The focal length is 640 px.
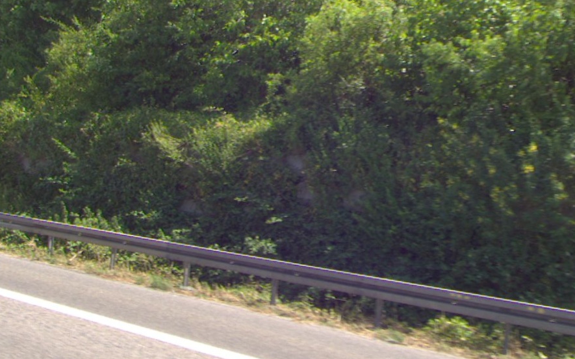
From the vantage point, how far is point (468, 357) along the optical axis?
829cm

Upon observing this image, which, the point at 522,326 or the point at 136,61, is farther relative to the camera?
the point at 136,61

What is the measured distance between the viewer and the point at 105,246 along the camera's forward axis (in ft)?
42.1

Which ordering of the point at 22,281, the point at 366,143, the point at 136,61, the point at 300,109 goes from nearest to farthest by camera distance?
the point at 22,281 → the point at 366,143 → the point at 300,109 → the point at 136,61

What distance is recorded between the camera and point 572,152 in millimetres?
11012

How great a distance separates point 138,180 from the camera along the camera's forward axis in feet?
55.2

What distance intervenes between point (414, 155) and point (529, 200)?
103 inches

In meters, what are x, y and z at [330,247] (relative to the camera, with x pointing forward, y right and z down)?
(13.36, 0.90, 1.37)

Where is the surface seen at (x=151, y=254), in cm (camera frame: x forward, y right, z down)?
(1215, -258, 138)

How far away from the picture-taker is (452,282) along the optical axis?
449 inches

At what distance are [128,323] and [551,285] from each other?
7170 millimetres

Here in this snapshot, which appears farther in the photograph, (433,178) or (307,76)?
(307,76)

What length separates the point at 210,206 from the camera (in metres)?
15.0

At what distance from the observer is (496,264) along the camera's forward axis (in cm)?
1146

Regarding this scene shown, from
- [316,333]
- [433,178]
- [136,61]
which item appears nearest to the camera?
[316,333]

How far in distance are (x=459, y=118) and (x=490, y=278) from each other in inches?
145

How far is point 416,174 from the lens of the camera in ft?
43.0

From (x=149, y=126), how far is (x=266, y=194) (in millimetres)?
4668

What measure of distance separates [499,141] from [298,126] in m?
4.54

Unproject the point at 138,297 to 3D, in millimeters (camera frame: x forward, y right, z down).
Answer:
(10154, -2364, 1804)

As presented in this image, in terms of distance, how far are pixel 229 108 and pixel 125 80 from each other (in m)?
3.36

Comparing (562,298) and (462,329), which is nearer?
(462,329)

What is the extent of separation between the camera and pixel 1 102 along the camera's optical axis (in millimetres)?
22449
